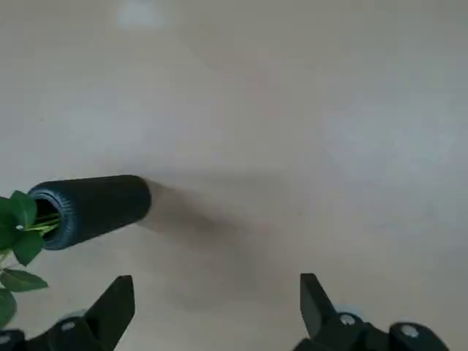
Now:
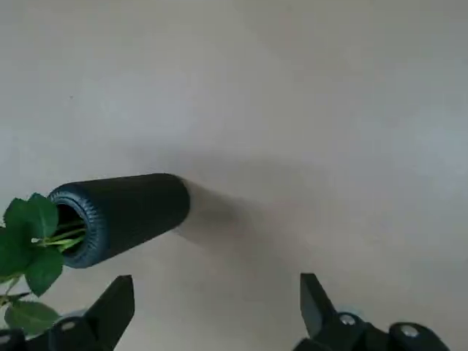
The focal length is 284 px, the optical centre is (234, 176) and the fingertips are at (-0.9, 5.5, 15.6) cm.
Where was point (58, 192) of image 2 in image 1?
[36, 189]
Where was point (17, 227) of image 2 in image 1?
[4, 215]
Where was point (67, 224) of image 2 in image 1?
[45, 215]
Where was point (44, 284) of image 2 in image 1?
[28, 257]
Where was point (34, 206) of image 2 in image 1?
[16, 201]
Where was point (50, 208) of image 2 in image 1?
[30, 203]
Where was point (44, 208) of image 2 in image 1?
[25, 203]
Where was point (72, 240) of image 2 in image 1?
[49, 226]
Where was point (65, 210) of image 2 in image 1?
[42, 204]
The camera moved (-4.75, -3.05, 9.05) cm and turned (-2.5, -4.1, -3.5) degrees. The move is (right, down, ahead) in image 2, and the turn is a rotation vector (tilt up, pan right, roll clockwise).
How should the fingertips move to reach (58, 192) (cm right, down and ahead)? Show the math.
Match in image 1: (36, 189)
Lens distortion: small
Corrected for the turn = (36, 189) rotated by (2.5, 4.1, 3.5) degrees = (65, 165)
Parallax in y = 165 - 192 = -27 px
Pixels from centre = 165 - 176 = -11 px
Depth = (focal length * move down - pixels from centre * move ahead) / parallax = (284 * (-3.05) - (-11) * 9.05) / (-27) = (-866.2 - (-99.55)) / (-27) = -766.65 / (-27) = 28.4 cm
Right of the camera: about -17.8 cm
Down from the camera: about 1.6 cm
Offset = (right, down, depth) - fingertips = (-17.8, 1.6, 28.4) - (-0.9, 5.5, 15.6) = (-16.9, -3.9, 12.8) cm
Between the fingers? no
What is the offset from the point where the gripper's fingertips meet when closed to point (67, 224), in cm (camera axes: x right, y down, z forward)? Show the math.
Match in image 1: (45, 215)
Lens distortion: small
Corrected for the turn = (45, 215) rotated by (2.5, 4.1, 3.5) degrees = (72, 191)
Parallax in y = 191 - 224 = -33 px
Pixels from centre = 191 - 176 = 15 px
Depth = (focal length * move down - pixels from centre * move ahead) / parallax = (284 * (-3.05) - 15 * 9.05) / (-33) = (-866.2 - 135.75) / (-33) = -1001.95 / (-33) = 30.4 cm
Right of the camera: about -18.1 cm
Down from the camera: about 5.1 cm
Offset = (right, down, depth) - fingertips = (-18.1, 5.1, 30.4) - (-0.9, 5.5, 15.6) = (-17.2, -0.4, 14.8) cm
Between the fingers? no
